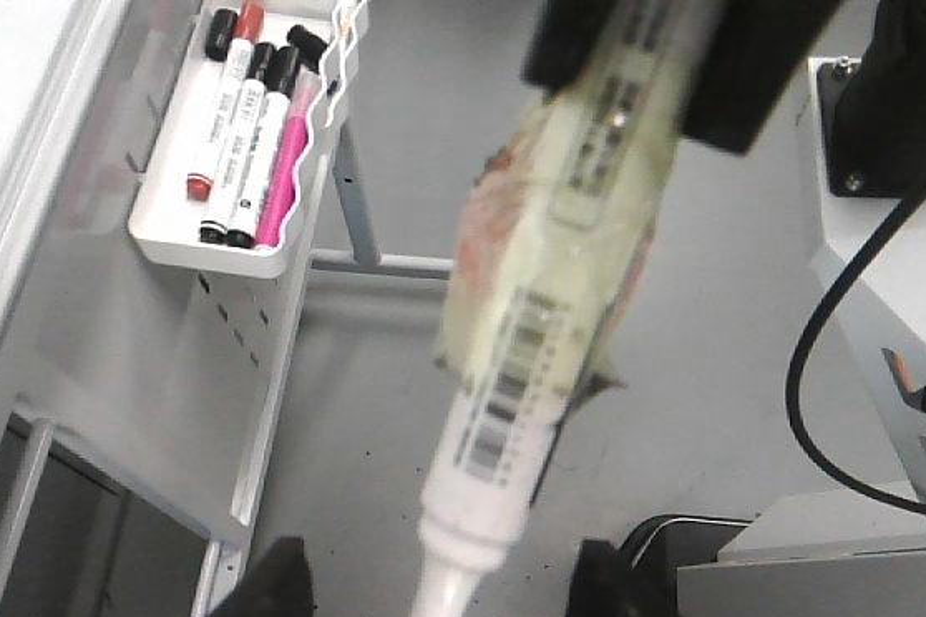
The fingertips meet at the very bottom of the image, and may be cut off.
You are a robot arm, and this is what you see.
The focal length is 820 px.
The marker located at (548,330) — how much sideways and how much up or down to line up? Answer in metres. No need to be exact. right by 0.01 meters; up by 0.04 meters
